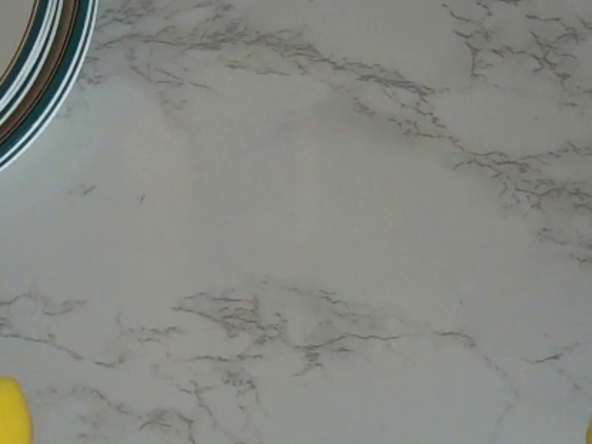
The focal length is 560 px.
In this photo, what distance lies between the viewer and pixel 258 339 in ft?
0.807

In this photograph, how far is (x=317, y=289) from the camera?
24.6 centimetres

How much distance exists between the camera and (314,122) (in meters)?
0.251

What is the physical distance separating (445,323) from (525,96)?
107 mm

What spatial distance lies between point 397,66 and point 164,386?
17.6 centimetres

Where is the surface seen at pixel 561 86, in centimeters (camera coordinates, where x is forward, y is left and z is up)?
(24.8, -11.9, 6.0)

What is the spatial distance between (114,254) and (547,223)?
0.193 m

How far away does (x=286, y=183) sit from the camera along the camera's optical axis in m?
0.250

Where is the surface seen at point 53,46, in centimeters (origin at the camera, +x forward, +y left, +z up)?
(22.4, 9.6, 7.0)

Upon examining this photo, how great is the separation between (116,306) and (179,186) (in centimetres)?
6.0

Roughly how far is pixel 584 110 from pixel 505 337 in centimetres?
10.7

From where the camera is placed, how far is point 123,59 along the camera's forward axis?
10.10 inches

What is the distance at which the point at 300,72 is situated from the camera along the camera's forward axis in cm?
25.3

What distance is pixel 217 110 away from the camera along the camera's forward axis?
0.253 m

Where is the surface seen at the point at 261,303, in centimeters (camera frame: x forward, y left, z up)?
(24.7, 1.5, -3.6)

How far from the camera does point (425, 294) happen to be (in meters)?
0.244

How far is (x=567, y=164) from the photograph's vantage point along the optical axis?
246 mm

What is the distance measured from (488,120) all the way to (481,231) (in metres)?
0.050
